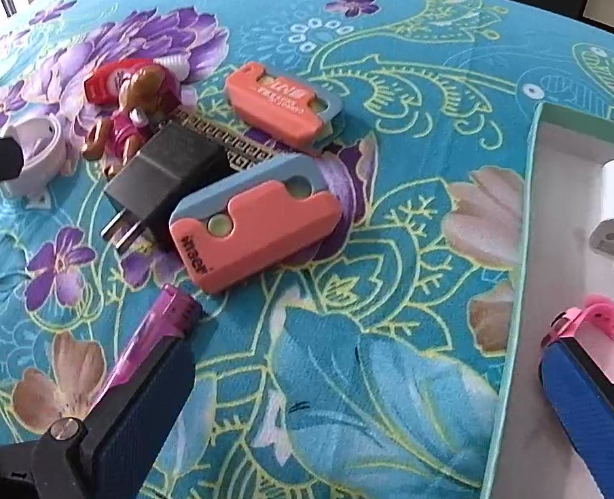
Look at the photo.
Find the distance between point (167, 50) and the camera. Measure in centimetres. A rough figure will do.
It's about 28 centimetres away.

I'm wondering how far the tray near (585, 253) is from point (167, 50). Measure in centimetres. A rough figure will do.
The distance is about 31 centimetres.

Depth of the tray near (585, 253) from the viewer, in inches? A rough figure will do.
The camera is 6 inches from the tray near (585, 253).

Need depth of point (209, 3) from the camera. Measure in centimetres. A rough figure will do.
I'd estimate 32 centimetres.

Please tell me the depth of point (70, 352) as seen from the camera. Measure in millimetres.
Looks like 161 millimetres.

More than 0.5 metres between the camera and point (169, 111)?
No

